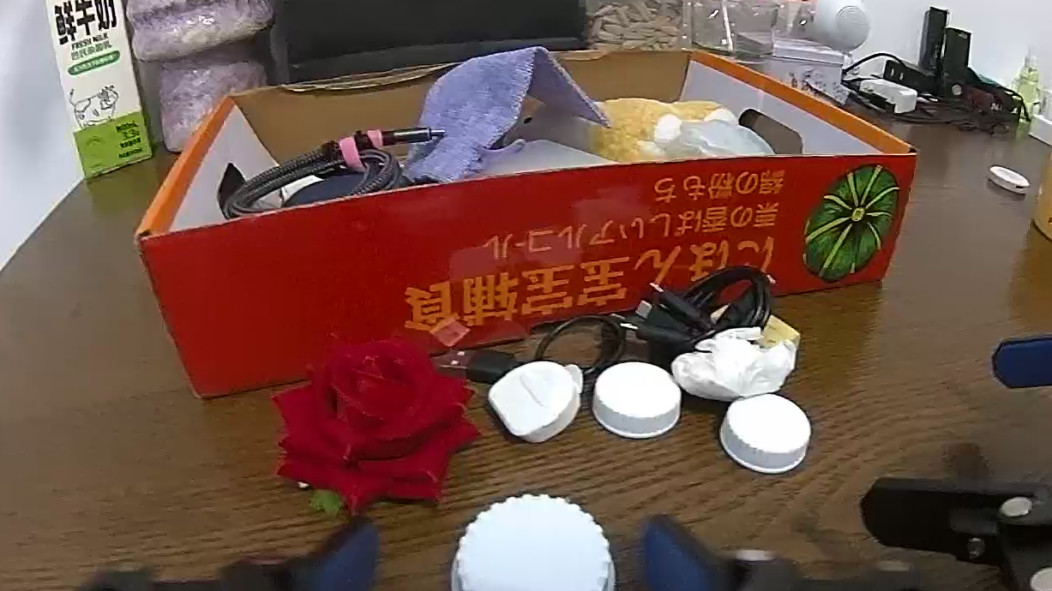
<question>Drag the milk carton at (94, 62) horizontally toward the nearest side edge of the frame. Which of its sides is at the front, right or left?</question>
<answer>Left</answer>
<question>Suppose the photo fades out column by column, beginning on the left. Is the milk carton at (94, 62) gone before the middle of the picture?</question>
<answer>Yes</answer>
